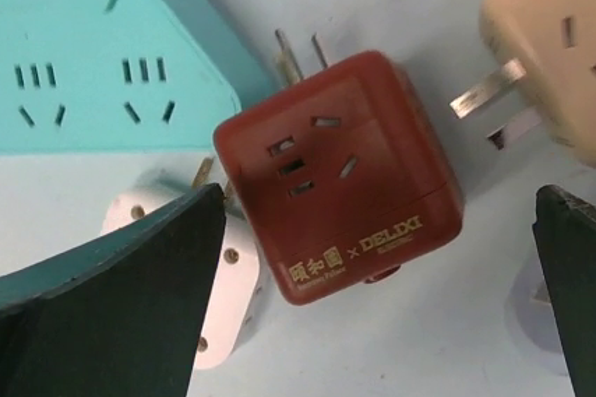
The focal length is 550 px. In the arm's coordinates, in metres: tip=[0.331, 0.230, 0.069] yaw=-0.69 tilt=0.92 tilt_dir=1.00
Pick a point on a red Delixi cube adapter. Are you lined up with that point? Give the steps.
Red Delixi cube adapter: at (337, 165)
Going straight down, the gripper lands at: (377, 195)
Offset right in the picture ≈ -0.010 m
Offset up in the picture ≈ 0.009 m
Picture right, in the arm's axes = (cos(yaw), sin(yaw)) = (cos(-0.69), sin(-0.69)) = (0.771, -0.637)
Picture up, in the arm's axes = (-sin(yaw), cos(yaw)) = (0.637, 0.771)
Move = offset right * picture right + offset up * picture up = -0.010 * (0.771, -0.637) + 0.009 * (0.637, 0.771) = (-0.002, 0.013) m
Target = tip + move = (0.331, 0.230) + (-0.002, 0.013) = (0.329, 0.243) m
Distance to move = sqrt((-0.002)^2 + 0.013^2) = 0.013 m
Lined up (within 0.02 m)? 0.013 < 0.02, so yes
